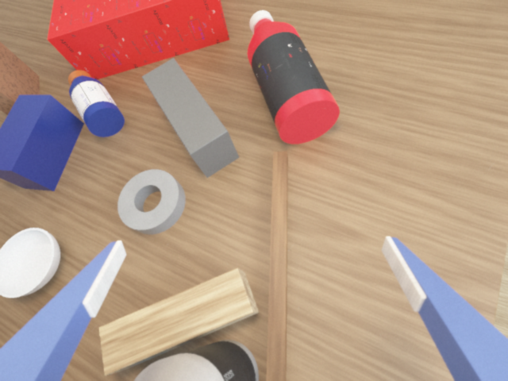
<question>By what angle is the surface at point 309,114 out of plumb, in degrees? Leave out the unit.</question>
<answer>0</answer>
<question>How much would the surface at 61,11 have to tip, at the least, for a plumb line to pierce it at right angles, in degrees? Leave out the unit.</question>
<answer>0</answer>
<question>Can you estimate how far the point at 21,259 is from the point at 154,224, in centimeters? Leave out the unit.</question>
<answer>17.1</answer>
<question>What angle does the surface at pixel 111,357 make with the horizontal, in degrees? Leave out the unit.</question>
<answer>0</answer>
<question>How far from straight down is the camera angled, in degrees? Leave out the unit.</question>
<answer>25</answer>
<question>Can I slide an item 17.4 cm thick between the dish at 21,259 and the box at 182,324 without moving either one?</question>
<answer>No</answer>
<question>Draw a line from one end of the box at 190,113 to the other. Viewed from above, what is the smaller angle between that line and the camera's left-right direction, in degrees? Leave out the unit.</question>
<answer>58</answer>
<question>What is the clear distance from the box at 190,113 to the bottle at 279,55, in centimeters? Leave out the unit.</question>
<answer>4.9</answer>
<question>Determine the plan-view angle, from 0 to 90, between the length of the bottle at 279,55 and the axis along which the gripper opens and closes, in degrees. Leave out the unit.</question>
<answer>74</answer>
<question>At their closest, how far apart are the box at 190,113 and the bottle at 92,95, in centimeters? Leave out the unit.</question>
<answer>4.8</answer>
